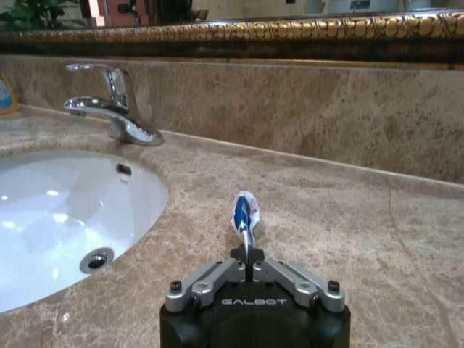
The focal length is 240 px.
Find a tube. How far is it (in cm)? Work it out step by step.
Position in the image: (243, 209)
Opposite edges: (232, 224), (254, 227)
Size in the image = sqrt((254 - 232)^2 + (227 - 224)^2) = 22 px
True size ≈ 2.3 cm
Depth = focal length * true size / size in the image = 240 * 2.3 / 22 = 25.1 cm
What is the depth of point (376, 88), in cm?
36.6
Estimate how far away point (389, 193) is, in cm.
33.5
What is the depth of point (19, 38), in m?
0.727
